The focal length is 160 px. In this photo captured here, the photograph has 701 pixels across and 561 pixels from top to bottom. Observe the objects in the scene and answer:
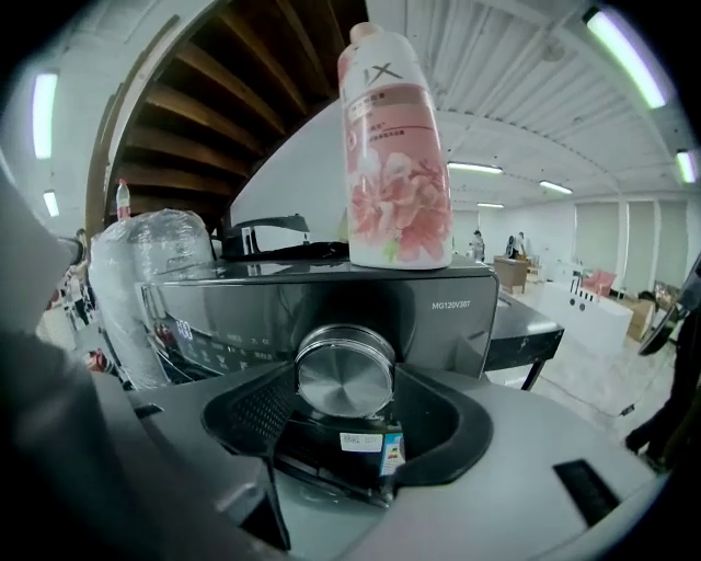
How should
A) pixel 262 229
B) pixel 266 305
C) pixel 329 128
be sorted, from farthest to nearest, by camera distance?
1. pixel 329 128
2. pixel 262 229
3. pixel 266 305

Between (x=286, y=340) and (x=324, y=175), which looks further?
(x=324, y=175)

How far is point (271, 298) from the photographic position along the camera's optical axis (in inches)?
4.46

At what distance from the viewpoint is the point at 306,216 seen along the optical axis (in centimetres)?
145.9

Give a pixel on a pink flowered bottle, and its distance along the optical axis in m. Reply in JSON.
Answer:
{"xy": [393, 153], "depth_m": 0.074}

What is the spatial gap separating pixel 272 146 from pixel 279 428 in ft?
6.276

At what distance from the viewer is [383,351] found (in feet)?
0.279

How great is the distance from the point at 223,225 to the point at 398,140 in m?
2.168

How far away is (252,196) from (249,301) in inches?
72.10

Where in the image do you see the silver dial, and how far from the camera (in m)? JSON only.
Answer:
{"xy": [344, 368], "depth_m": 0.084}

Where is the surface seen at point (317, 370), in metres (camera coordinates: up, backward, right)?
(-0.051, -0.086, -0.018)

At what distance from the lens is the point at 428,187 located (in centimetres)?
7.7

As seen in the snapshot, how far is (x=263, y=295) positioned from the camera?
0.385 ft

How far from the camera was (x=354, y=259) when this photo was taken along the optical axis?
12.6 centimetres

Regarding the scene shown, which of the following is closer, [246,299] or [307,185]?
[246,299]

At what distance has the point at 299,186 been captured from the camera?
54.37 inches

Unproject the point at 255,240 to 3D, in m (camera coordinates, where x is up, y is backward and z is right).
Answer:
(0.275, -1.040, -0.637)

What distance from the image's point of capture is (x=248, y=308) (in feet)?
0.362

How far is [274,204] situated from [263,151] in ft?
1.742
